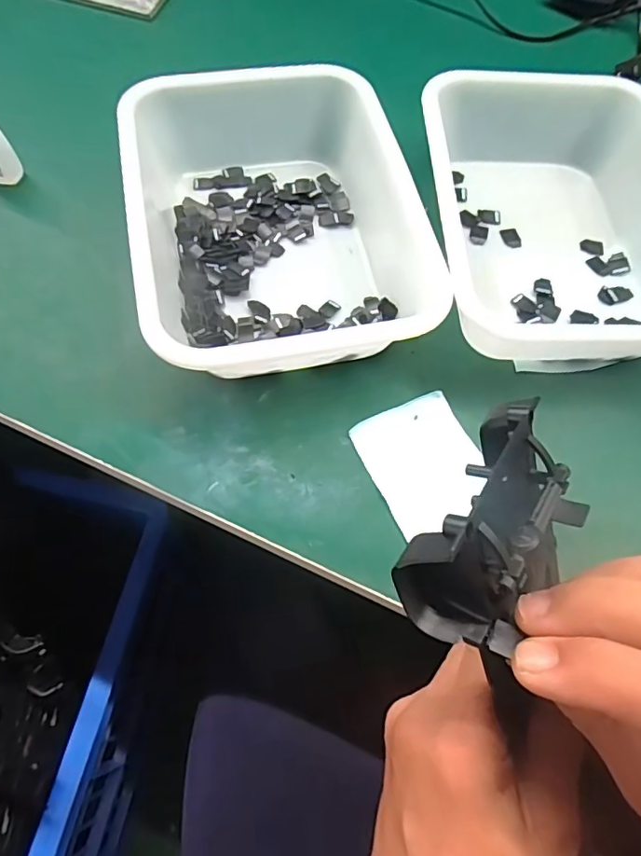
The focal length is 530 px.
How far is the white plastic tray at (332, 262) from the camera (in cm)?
37.0
